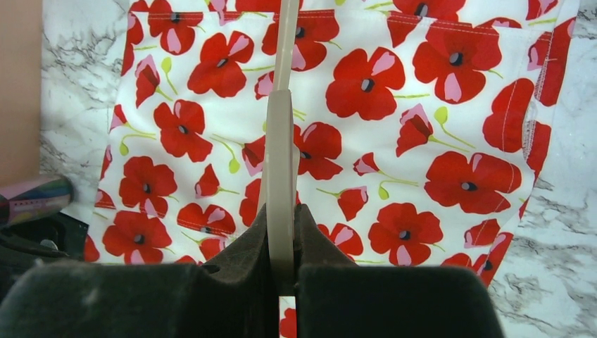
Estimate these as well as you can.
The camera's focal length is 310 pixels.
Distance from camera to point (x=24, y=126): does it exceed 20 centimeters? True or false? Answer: true
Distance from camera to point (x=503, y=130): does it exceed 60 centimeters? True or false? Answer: false
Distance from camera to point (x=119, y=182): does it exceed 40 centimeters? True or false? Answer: false
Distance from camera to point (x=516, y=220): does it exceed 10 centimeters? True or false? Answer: true
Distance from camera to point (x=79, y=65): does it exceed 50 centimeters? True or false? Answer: false
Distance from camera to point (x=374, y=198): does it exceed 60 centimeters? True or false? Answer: false
